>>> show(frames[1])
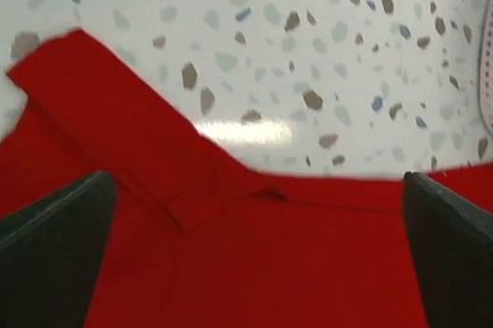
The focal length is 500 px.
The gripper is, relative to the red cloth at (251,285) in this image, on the right.
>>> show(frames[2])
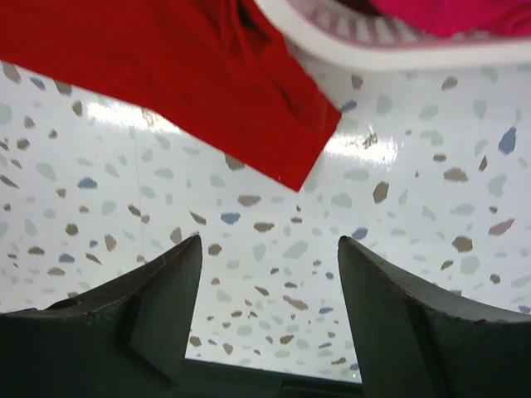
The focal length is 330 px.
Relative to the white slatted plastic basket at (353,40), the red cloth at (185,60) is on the left in the image.
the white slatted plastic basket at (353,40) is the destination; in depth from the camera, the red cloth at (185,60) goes closer
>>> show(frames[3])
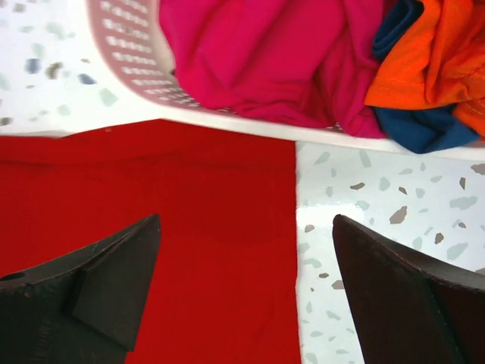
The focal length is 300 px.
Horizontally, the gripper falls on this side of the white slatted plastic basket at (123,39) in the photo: right
